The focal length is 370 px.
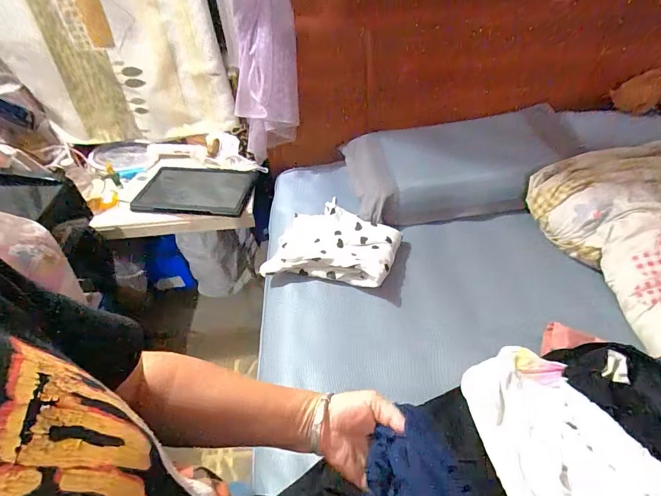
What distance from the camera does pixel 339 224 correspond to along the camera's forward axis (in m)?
0.958

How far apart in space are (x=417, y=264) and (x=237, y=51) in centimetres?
85.1

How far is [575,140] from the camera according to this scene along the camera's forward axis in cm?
129.3

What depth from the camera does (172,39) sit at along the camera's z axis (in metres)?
1.172

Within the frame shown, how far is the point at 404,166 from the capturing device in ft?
3.847

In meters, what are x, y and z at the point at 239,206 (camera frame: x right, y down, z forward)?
(-0.263, -0.119, 1.079)

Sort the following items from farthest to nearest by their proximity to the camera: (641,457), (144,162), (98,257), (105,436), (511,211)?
(144,162) > (98,257) > (511,211) > (641,457) > (105,436)

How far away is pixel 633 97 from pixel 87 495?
1.551m

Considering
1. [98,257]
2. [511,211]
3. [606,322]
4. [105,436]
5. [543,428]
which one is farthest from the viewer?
[98,257]

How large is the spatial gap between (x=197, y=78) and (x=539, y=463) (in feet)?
4.404

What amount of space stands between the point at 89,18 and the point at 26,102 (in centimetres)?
33.3

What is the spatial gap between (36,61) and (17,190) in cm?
46.1

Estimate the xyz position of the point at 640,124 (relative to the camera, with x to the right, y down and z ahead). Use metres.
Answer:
(0.999, -0.399, 1.207)

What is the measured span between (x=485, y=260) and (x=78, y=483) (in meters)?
0.955

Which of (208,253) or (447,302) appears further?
(208,253)

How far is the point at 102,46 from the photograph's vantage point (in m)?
1.131

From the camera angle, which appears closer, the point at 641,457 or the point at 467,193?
the point at 641,457

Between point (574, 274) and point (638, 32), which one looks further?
point (638, 32)

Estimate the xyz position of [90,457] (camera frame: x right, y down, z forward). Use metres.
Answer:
(-0.107, 0.094, 0.168)

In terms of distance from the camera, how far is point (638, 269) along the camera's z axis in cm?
74.6

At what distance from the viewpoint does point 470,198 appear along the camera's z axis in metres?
1.041

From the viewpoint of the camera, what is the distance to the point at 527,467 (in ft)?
1.828

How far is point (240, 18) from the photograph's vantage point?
1.078m
